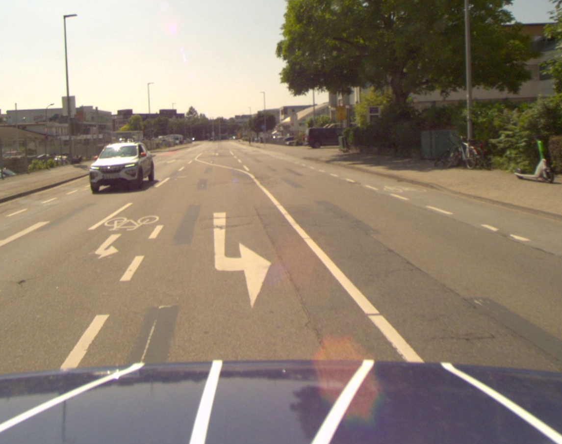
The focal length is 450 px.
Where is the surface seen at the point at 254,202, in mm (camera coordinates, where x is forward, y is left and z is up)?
(10965, 699, 491)

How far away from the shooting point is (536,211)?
31.7 feet

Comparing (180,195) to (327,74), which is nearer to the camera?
(180,195)

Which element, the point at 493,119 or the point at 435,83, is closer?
the point at 493,119

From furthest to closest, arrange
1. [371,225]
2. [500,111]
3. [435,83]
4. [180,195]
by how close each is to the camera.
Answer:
[435,83], [500,111], [180,195], [371,225]

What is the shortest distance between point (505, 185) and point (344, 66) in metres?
12.3

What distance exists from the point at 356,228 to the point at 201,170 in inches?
523

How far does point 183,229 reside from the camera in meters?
8.05

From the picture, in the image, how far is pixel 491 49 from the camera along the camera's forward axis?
20.6m

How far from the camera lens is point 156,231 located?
312 inches

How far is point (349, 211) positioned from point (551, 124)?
6.98 meters

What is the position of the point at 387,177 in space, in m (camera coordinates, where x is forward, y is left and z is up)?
(15.96, -3.51, 1.59)

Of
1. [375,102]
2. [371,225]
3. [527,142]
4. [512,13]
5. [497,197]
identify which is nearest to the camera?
[371,225]

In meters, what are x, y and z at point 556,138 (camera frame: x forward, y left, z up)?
(13.06, -7.32, 2.38)

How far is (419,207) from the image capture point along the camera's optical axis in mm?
10532

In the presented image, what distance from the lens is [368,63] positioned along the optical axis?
21.6 meters

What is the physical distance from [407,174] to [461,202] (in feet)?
17.4

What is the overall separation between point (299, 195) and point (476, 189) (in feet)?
15.1

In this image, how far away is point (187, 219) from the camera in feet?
29.6

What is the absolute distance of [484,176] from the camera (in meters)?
14.5

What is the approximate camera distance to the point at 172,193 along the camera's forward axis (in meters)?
13.1

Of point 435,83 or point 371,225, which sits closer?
point 371,225

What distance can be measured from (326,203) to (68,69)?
21.4 meters
